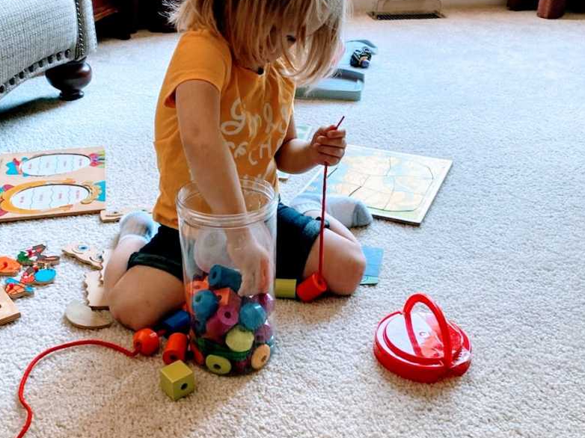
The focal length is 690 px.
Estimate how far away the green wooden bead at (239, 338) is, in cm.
80.9
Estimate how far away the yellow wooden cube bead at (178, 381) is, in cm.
78.5
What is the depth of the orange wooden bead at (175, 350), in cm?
83.5
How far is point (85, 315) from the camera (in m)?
0.916
